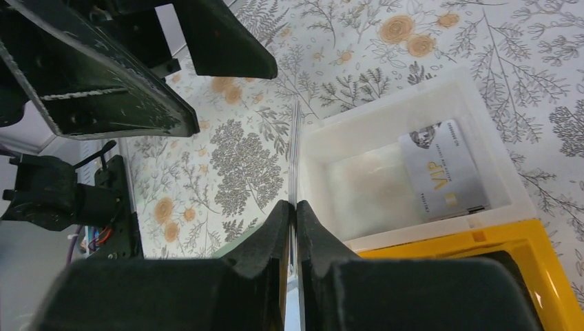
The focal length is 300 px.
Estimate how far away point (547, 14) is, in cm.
28.4
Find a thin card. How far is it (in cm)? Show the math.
Location: (445, 178)
Endpoints: (412, 183), (473, 161)
Size in pixels = √((473 − 412)² + (183 − 161)²) = 65 px
Actual size ≈ 5.6 cm
Depth = focal length × actual size / size in pixels = 300 × 5.6 / 65 = 25.8 cm
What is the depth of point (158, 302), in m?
0.031
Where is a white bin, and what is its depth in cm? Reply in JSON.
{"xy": [353, 179], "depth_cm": 32.2}
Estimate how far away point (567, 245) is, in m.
0.230
